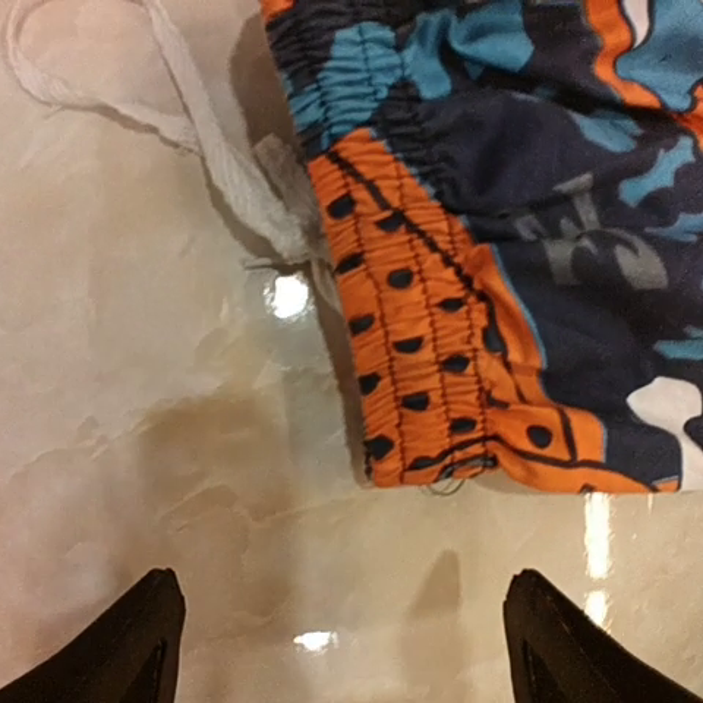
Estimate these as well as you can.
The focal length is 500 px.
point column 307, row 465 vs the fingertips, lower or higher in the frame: higher
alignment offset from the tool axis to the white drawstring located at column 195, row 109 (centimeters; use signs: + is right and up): (-4.1, 9.4)
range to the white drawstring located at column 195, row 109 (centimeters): 12.3
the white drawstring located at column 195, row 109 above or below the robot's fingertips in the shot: above
